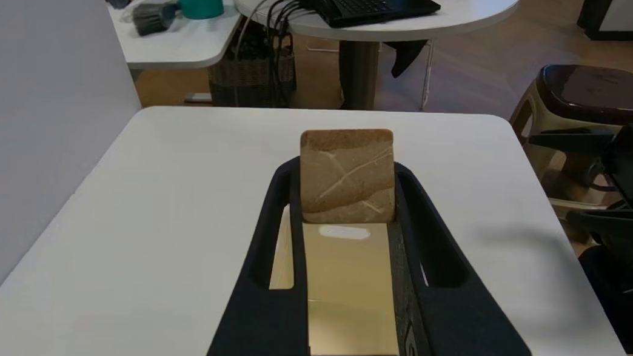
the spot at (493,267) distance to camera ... 16.0 inches
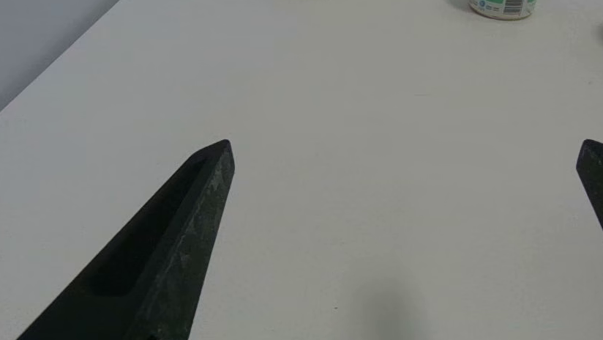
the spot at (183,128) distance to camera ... 12.2 inches
